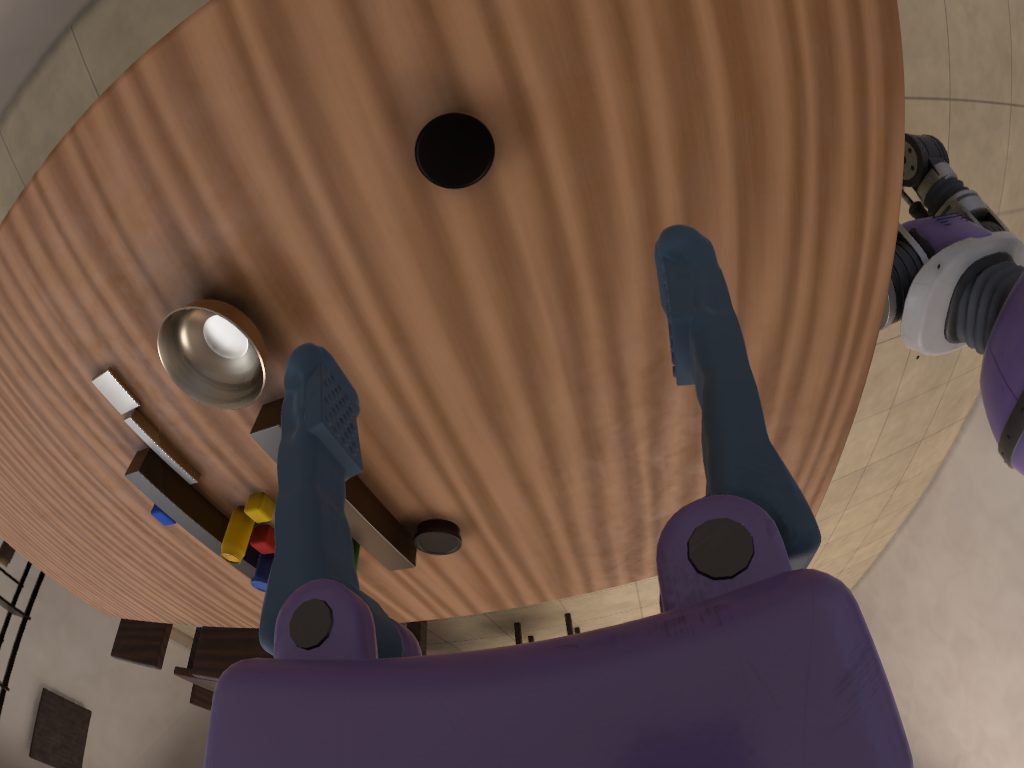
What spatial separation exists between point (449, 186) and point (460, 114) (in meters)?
0.056

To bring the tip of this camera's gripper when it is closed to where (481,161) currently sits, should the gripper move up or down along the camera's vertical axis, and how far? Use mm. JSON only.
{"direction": "up", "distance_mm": 144}

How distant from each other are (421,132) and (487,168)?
5.6 cm

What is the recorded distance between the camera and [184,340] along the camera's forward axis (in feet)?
1.300

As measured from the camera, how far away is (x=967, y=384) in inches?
66.08

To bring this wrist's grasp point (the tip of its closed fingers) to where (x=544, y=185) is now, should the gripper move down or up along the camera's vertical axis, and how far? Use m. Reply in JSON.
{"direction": "up", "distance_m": 0.147}

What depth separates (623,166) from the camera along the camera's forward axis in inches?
13.54

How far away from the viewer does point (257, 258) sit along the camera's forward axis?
36.9 cm

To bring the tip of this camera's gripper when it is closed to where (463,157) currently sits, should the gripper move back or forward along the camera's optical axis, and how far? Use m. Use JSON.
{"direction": "forward", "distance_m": 0.166}

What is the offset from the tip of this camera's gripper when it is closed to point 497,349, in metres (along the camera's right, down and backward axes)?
(-0.009, -0.016, -0.325)

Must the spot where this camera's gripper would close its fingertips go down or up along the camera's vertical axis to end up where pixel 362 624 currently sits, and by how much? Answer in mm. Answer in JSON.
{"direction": "down", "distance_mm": 58}

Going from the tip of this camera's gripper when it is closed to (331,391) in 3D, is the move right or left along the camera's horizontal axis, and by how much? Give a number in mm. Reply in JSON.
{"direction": "left", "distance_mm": 46}

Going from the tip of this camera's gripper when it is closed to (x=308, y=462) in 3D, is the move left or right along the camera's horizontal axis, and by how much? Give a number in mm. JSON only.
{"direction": "left", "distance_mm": 42}

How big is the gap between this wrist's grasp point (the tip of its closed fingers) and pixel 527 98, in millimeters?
265

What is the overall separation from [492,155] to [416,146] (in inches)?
2.22

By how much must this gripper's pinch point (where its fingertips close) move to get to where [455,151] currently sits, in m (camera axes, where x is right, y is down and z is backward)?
(-0.035, -0.150, -0.163)

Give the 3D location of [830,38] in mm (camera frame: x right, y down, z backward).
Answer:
(291, -316, -251)

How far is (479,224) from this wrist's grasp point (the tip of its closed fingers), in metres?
0.267

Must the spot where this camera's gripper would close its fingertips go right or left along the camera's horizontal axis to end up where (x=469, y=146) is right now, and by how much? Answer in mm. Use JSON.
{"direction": "left", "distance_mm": 25}

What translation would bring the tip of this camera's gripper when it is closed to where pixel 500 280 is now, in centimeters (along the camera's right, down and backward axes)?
(-0.5, -7.6, -27.5)
